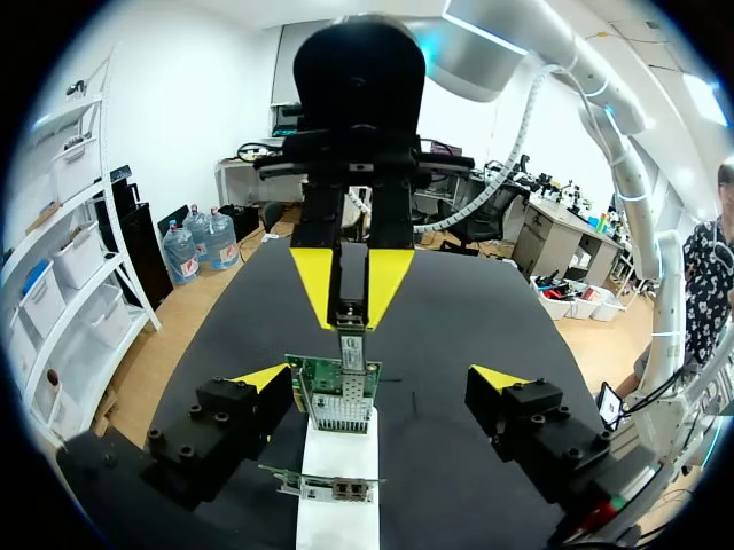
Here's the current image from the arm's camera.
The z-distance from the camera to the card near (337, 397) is 171 mm.
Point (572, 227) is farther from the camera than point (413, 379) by 1112 mm.
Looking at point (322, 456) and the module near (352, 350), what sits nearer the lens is the module near (352, 350).
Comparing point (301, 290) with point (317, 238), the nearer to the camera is point (317, 238).
